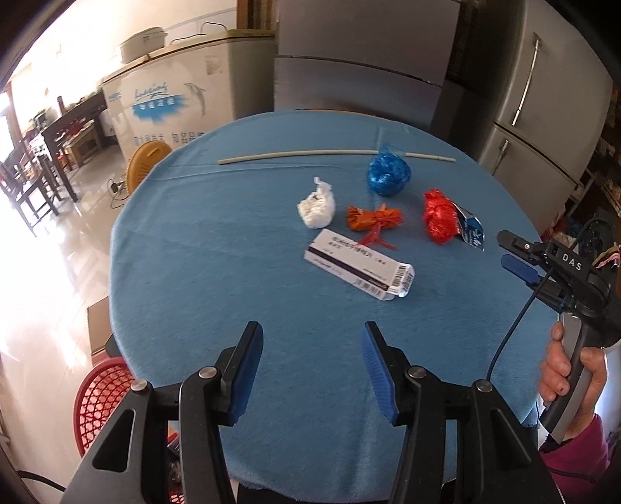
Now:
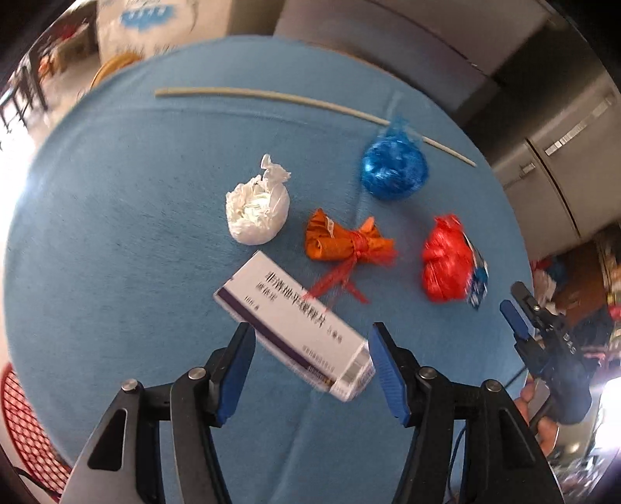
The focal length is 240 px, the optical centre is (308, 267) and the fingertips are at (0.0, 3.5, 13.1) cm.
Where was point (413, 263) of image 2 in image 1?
[419, 225]
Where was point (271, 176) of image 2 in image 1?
[322, 187]
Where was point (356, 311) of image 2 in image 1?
[389, 252]
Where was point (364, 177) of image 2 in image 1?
[372, 185]
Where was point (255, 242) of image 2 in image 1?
[321, 225]
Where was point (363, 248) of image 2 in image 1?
[382, 218]
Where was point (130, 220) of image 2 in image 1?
[235, 230]
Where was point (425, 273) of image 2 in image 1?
[429, 228]
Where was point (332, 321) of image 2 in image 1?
[376, 254]
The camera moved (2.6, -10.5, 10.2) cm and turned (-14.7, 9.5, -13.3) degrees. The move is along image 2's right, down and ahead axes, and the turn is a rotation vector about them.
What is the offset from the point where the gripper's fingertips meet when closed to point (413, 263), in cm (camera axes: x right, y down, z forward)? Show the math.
Same point in image 1: (419, 225)
Lens distortion: small
With the camera's turn undone = (419, 225) rotated by (14.7, -9.5, 13.3) degrees = (393, 186)
Disparity in y = 186 - 263 = -77 px
Pixels from centre = 186 - 267 = -81 px
Depth = (focal length * move down - pixels from centre * move ahead) / disparity = (240 * (-10.5) - (-81) * 10.2) / (-77) = (-2520 - (-826.2)) / (-77) = -1693.8 / (-77) = 22.0 cm
Right of the camera ~ 10.4 cm
Down from the camera ~ -0.4 cm
From the fingertips = (right, down, depth) - fingertips = (10.4, -0.4, 22.0) - (0.0, 3.5, 13.1) = (10.4, -3.9, 8.9) cm
Between the fingers? no
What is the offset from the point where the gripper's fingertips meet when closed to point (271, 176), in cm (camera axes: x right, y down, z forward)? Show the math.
Same point in image 1: (322, 187)
Lens distortion: small
With the camera's turn undone = (322, 187) rotated by (14.7, -9.5, 13.3) degrees = (310, 113)
Disparity in y = 113 - 176 = -63 px
Pixels from centre = 113 - 267 = -154 px
Depth = (focal length * move down - pixels from centre * move ahead) / disparity = (240 * (-10.5) - (-154) * 10.2) / (-63) = (-2520 - (-1570.8)) / (-63) = -949.2 / (-63) = 15.1 cm
Right of the camera ~ -2.5 cm
Down from the camera ~ -6.1 cm
From the fingertips = (right, down, depth) - fingertips = (-2.5, -6.1, 15.1) - (0.0, 3.5, 13.1) = (-2.5, -9.6, 2.0) cm
Between the fingers? no
